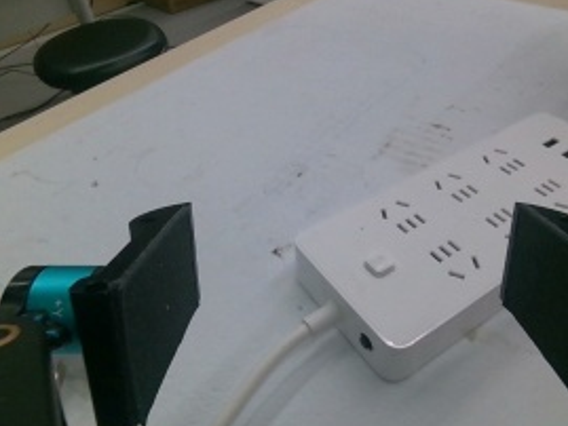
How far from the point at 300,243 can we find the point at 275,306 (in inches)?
1.50

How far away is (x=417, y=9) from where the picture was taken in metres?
0.549

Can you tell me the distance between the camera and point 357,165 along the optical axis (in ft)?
1.093

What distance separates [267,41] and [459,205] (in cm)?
33.3

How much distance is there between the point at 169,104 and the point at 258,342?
10.38 inches

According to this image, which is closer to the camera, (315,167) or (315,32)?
(315,167)

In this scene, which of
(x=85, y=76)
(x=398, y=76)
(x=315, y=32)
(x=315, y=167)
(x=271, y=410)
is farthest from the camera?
(x=85, y=76)

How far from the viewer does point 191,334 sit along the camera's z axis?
23.9 cm

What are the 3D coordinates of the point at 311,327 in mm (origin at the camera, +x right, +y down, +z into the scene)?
(13, 55, 218)

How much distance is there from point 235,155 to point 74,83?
85.6 cm

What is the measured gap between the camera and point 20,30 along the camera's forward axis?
170.9 cm

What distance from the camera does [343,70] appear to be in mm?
445

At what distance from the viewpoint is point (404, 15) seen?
1.761ft

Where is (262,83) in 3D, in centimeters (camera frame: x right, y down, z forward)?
(-1.9, -12.2, 43.7)

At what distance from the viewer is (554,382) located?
0.203 m

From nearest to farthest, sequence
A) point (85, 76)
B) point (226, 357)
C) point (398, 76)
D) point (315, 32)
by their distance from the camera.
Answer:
1. point (226, 357)
2. point (398, 76)
3. point (315, 32)
4. point (85, 76)

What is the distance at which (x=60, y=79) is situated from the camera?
105.5 centimetres

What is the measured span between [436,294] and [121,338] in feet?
0.558

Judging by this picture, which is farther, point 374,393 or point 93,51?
point 93,51

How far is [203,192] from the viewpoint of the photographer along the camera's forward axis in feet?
1.062

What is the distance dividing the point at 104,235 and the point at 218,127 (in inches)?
5.29

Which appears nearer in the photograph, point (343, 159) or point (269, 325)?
point (269, 325)

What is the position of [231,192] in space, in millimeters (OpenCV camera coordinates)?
(-36, -14, 321)
